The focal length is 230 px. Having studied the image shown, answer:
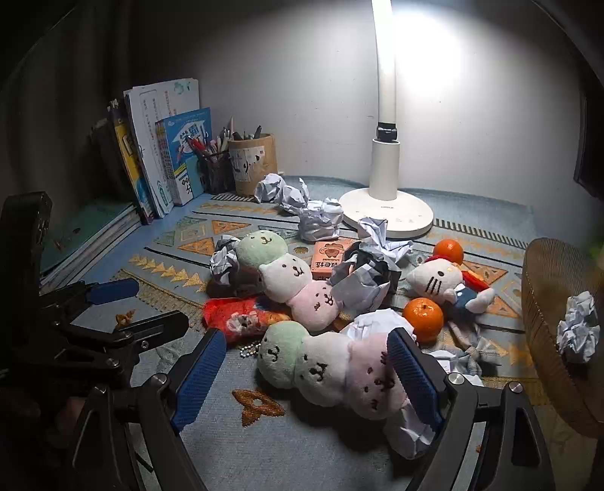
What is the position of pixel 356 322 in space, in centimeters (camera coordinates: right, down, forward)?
(3.9, 4.2, 17.2)

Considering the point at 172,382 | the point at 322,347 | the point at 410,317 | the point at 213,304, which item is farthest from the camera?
the point at 213,304

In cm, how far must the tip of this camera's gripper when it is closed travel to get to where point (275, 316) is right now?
6.8

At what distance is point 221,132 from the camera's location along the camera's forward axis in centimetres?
46.8

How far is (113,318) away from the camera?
0.723ft

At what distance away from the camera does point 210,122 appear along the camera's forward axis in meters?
0.45

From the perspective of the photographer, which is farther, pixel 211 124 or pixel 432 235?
pixel 211 124

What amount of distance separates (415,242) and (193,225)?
14.50 inches

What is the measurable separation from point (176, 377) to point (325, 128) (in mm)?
461

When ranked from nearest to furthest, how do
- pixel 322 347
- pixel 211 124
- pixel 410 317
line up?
pixel 322 347 < pixel 410 317 < pixel 211 124

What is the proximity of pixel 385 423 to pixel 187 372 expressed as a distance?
13.8 cm

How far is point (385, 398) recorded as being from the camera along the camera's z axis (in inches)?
4.28

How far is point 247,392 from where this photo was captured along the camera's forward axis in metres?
0.16

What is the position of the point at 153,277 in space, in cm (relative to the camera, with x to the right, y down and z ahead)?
(-21.4, 1.3, 27.9)

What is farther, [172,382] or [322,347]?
[322,347]

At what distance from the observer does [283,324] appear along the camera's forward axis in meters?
0.17

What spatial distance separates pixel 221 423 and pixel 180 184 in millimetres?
476

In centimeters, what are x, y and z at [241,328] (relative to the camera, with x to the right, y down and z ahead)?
(-5.4, 5.1, 18.8)

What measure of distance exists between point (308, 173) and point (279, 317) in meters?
0.37

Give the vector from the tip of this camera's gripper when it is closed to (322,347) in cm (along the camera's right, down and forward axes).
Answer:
(1.0, 1.3, 0.9)

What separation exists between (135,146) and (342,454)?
559mm

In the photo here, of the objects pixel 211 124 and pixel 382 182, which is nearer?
pixel 382 182

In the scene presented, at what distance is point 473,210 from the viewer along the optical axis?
0.35 metres

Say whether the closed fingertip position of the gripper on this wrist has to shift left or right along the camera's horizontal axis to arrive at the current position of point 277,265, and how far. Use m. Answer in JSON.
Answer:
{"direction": "left", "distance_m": 0.025}

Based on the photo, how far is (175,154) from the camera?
396 mm

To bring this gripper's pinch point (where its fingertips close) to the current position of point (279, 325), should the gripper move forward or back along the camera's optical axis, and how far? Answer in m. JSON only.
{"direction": "forward", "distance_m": 0.038}

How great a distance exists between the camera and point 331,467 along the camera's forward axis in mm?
112
